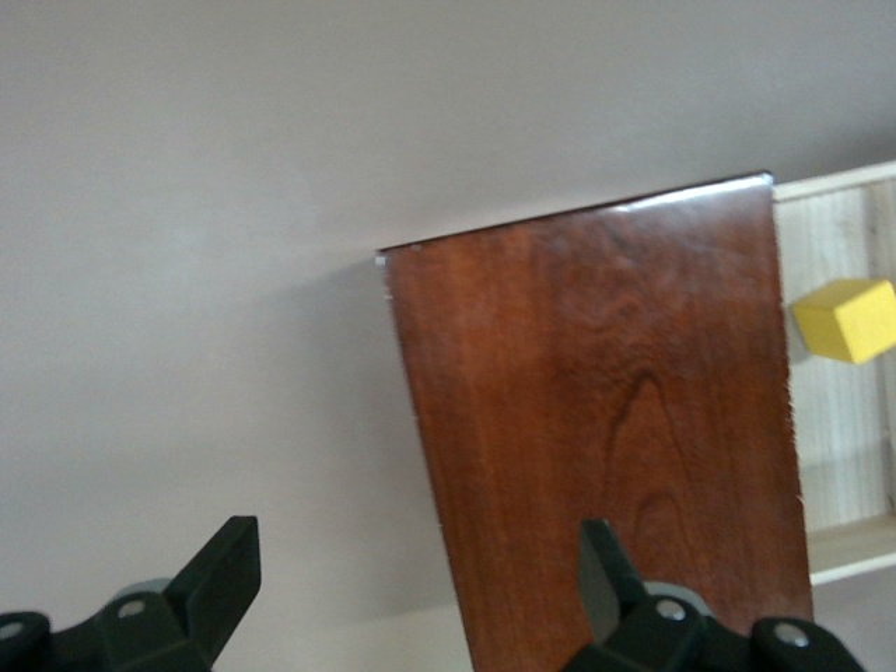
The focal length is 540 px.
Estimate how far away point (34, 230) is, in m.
0.543
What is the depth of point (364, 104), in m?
0.535
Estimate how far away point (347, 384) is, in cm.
58.1
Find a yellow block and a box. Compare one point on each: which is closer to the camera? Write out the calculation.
Yellow block: pixel (843, 317), depth ≈ 42.3 cm
Box: pixel (602, 422), depth ≈ 37.2 cm
Depths: 37.2 < 42.3
Closer to the camera: box
